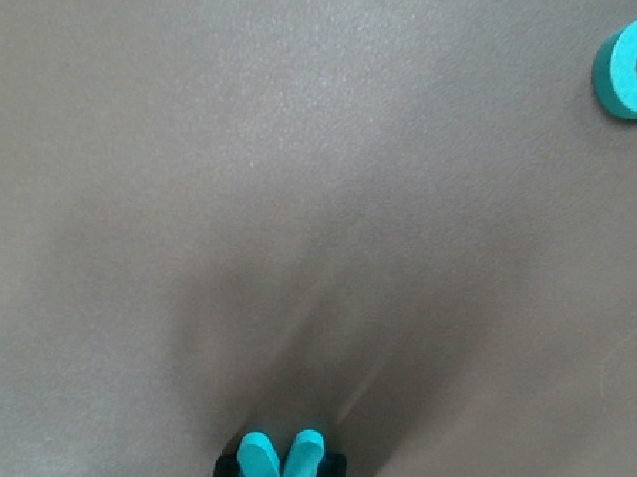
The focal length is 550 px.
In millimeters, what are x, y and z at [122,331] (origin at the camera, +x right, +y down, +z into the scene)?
(-52, 25, 145)

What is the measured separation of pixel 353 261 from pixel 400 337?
2.5 cm

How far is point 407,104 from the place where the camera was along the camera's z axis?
14.3cm

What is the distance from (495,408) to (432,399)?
0.02m

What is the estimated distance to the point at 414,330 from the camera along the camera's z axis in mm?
149

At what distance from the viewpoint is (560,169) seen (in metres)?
0.15

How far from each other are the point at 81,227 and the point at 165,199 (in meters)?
0.02

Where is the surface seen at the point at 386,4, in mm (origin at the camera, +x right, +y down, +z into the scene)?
(17, -58, 141)

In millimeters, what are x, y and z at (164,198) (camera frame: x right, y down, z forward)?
(-40, -10, 143)

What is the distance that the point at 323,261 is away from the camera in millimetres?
146

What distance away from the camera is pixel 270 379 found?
0.486 ft

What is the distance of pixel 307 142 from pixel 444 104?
3.6 cm

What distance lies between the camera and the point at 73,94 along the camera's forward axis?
0.14m

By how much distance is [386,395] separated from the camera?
150 millimetres

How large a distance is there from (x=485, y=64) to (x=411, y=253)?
5.1 cm

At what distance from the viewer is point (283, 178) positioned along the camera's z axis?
0.14 m

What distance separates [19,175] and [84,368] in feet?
0.17

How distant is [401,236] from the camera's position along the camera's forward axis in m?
0.15
